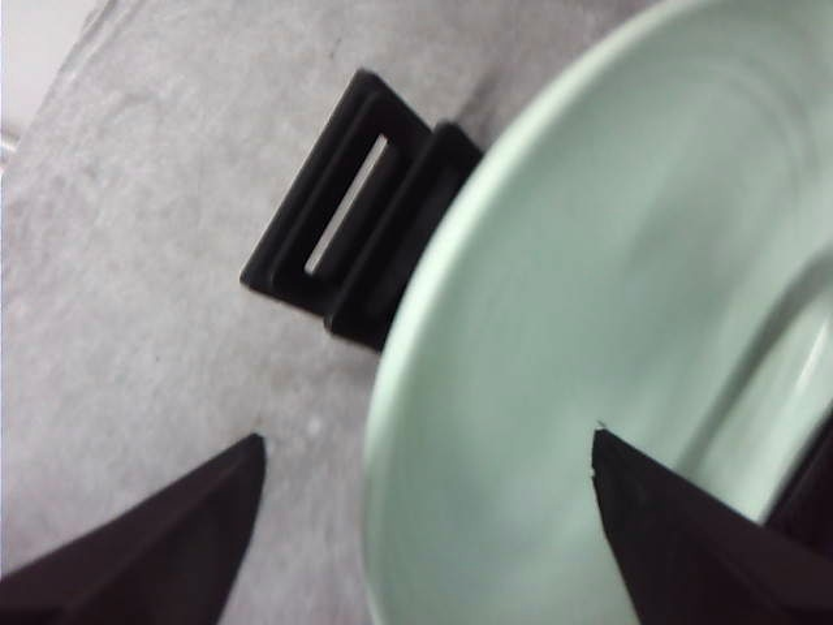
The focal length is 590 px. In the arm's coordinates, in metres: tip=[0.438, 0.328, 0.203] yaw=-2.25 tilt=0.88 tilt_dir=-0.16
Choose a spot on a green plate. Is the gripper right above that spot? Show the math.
Green plate: at (626, 274)
Spot straight below the gripper: (431, 451)
Offset right in the image ≈ 0.036 m
Offset up in the image ≈ 0.048 m
Image right, in the arm's axes = (cos(yaw), sin(yaw)) = (cos(-2.25), sin(-2.25)) = (-0.628, -0.778)
Image up, in the arm's axes = (-sin(yaw), cos(yaw)) = (0.778, -0.628)
Move = offset right * image right + offset up * image up = 0.036 * (-0.628, -0.778) + 0.048 * (0.778, -0.628) = (0.015, -0.058) m
Target = tip + move = (0.438, 0.328) + (0.015, -0.058) = (0.453, 0.270) m
Length of the move = sqrt(0.015^2 + (-0.058)^2) = 0.060 m
Lined up (within 0.02 m)? 0.060 >= 0.02, so no
